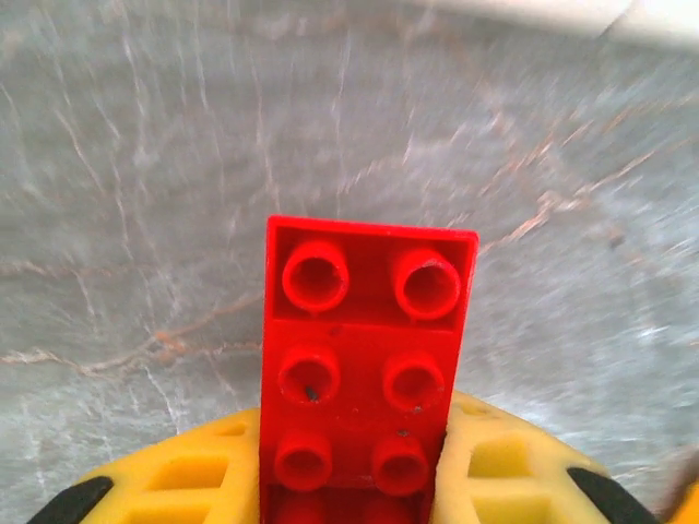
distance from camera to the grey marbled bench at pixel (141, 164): 12.7 cm
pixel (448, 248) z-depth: 6.4 cm
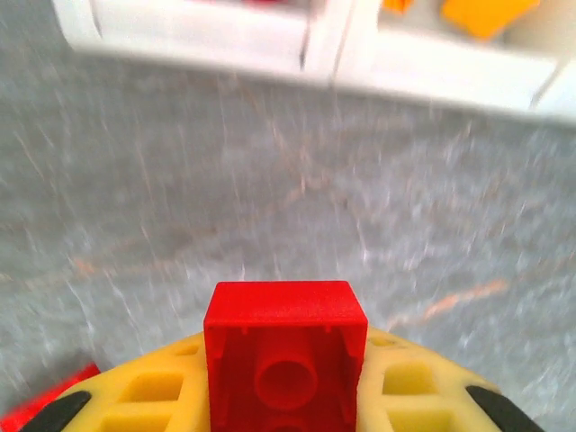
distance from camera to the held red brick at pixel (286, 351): 6.1 cm
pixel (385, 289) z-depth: 20.0 cm
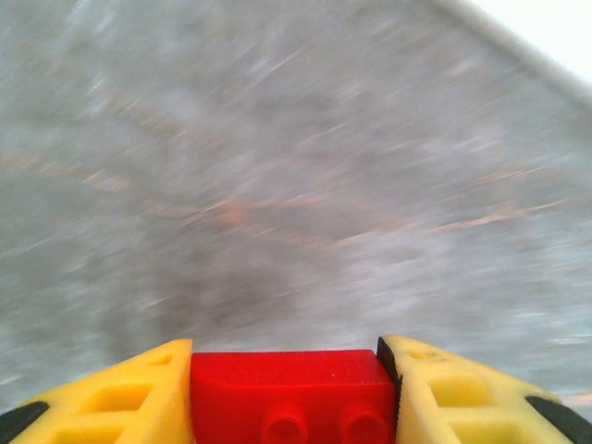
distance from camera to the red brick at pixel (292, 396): 7.1 cm
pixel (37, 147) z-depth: 11.9 cm
